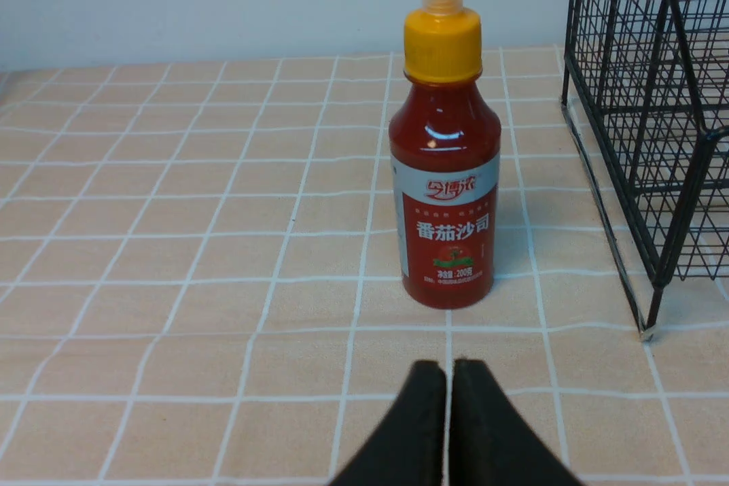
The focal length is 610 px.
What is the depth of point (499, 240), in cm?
35.8
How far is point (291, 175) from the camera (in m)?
0.414
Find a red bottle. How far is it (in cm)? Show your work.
Location: (443, 130)
Edges: (391, 154), (499, 154)
Apparent size = 499 - 391 = 108 px
Actual size ≈ 4.7 cm
Depth = focal length * actual size / apparent size = 610 * 4.7 / 108 = 26.5 cm
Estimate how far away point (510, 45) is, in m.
0.559
